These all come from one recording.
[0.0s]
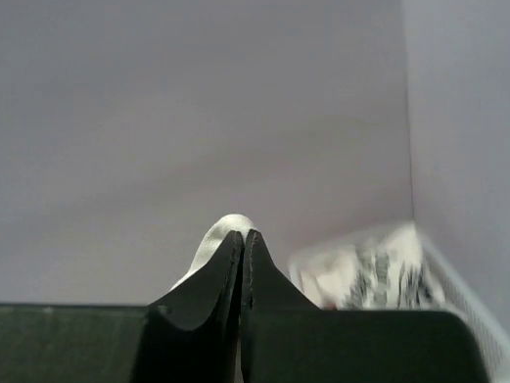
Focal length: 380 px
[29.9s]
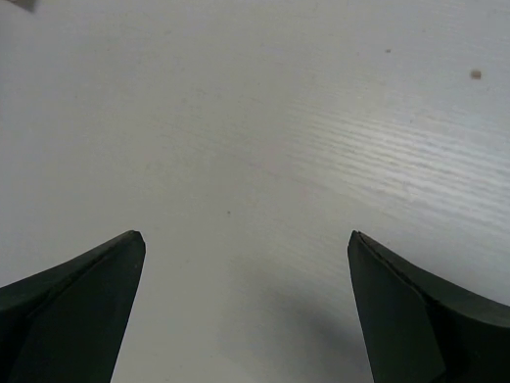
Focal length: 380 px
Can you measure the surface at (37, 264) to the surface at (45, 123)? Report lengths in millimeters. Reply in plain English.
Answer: Around 142 mm, point to point.
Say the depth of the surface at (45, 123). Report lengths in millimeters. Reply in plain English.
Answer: Maybe 394 mm.
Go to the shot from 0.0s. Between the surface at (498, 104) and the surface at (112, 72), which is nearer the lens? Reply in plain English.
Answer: The surface at (498, 104) is nearer the lens.
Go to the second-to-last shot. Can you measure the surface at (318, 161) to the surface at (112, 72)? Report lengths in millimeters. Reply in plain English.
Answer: ~346 mm
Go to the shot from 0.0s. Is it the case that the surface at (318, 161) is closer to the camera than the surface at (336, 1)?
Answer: No.
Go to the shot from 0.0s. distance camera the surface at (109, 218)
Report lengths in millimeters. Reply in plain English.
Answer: Approximately 639 mm.
